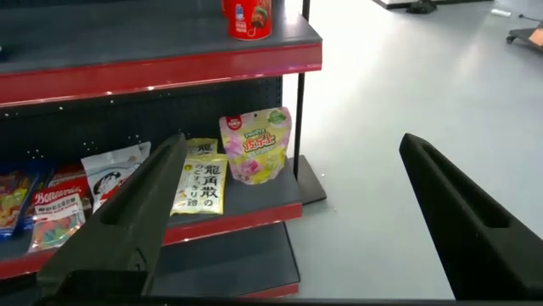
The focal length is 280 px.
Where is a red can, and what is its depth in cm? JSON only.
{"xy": [248, 12], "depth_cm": 38.6}
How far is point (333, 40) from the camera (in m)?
2.620
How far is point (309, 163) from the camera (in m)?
1.497
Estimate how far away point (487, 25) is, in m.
3.025
